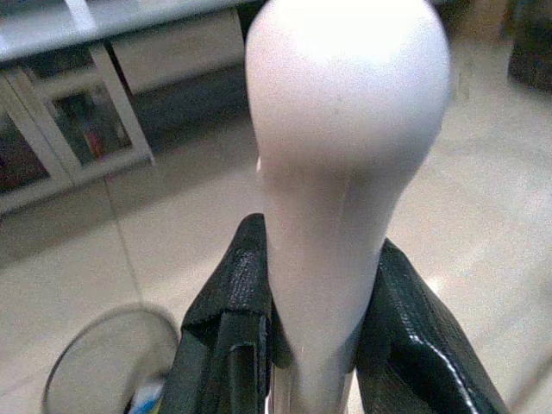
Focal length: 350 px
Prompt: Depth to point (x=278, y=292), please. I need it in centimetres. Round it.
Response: 6

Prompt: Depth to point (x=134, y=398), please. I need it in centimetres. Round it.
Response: 76

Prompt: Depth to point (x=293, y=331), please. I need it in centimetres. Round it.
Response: 7

